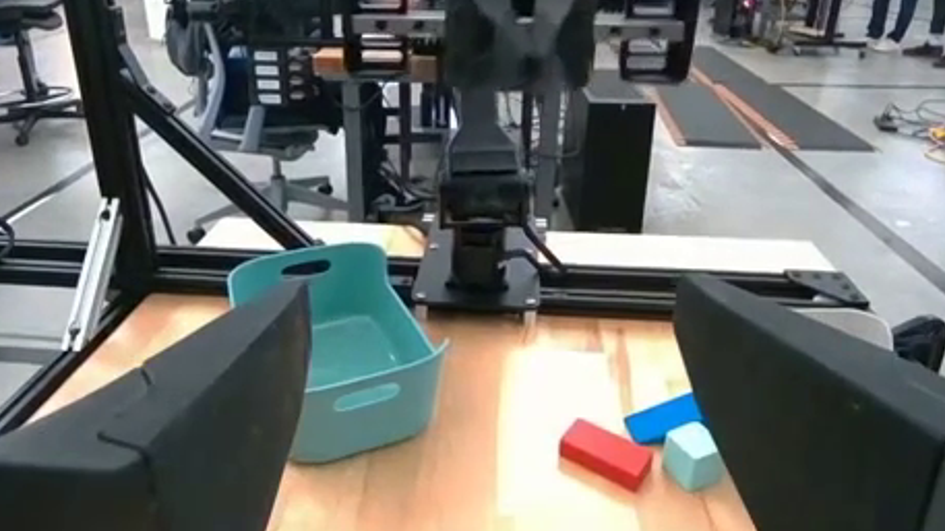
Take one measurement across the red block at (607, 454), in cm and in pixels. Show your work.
True span: about 6.0 cm
Endpoints: (565, 435), (646, 472)
Span in pixels = sqrt((646 - 565)^2 + (472 - 435)^2) = 89 px
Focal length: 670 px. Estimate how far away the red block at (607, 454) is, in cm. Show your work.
Depth = focal length * true span / span in pixels = 670 * 6.0 / 89 = 45.2 cm
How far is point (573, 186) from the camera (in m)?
2.488
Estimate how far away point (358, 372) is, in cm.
57.9
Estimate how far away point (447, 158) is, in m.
0.636
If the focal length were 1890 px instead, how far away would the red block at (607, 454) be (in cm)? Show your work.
Depth = focal length * true span / span in pixels = 1890 * 6.0 / 89 = 127.4 cm
